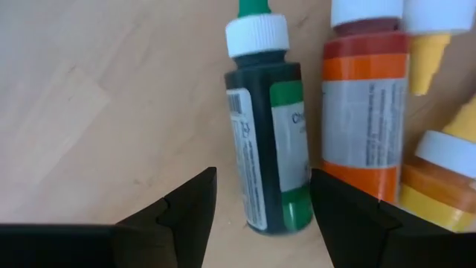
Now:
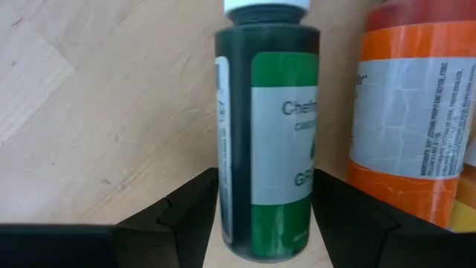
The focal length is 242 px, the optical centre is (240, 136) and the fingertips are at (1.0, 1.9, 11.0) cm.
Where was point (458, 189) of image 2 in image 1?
[403, 176]
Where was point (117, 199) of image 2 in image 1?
[145, 195]
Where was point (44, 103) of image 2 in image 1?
[90, 125]
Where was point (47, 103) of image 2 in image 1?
[92, 125]
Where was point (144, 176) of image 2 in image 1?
[165, 175]
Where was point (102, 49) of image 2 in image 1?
[131, 82]
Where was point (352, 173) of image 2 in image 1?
[322, 166]
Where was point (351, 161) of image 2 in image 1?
[321, 157]
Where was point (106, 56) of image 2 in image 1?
[134, 88]
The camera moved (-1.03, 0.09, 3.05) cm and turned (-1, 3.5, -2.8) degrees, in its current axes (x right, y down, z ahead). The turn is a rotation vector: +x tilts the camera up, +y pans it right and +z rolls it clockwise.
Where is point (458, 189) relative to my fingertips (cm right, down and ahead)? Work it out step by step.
Same point in image 1: (403, 176)
Lens distortion: small
Without the rotation = (403, 176) rotated by (1, -3.5, 2.8) degrees = (380, 177)
Disparity in x = 380 - 458 = -78 px
Pixels from centre = 380 - 240 = 140 px
Depth = (focal length · move right - pixels from centre · move ahead) / disparity = (242 · (-1.03) - 140 · 3.05) / (-78) = (-249.26 - 427) / (-78) = -676.26 / (-78) = 8.7 cm
Right of the camera = (x - centre x) · depth / focal length = (458 - 240) · 8.7 / 242 = 7.8 cm
Down from the camera = (y - centre y) · depth / focal length = (189 - 136) · 8.7 / 242 = 1.9 cm
From the fingertips = (right, down, depth) - fingertips = (7.8, 1.9, 8.7) - (1.0, 1.9, 11.0) = (6.8, 0.0, -2.3) cm
Would the fingertips close on that exact spot? no
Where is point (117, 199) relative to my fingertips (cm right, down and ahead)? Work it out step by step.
Same point in image 1: (145, 195)
Lens distortion: small
Without the rotation = (145, 195) rotated by (1, -3.5, 2.8) degrees = (125, 187)
Disparity in y = 187 - 199 = -12 px
Pixels from centre = 187 - 136 = 51 px
Depth = (focal length · move down - pixels from centre · move ahead) / disparity = (242 · 0.09 - 51 · 3.05) / (-12) = (21.78 - 155.55) / (-12) = -133.77 / (-12) = 11.1 cm
Right of the camera = (x - centre x) · depth / focal length = (117 - 240) · 11.1 / 242 = -5.6 cm
Down from the camera = (y - centre y) · depth / focal length = (199 - 136) · 11.1 / 242 = 2.9 cm
From the fingertips = (right, down, depth) - fingertips = (-5.6, 2.9, 11.1) - (1.0, 1.9, 11.0) = (-6.6, 1.0, 0.1) cm
Would the fingertips close on that exact spot? no
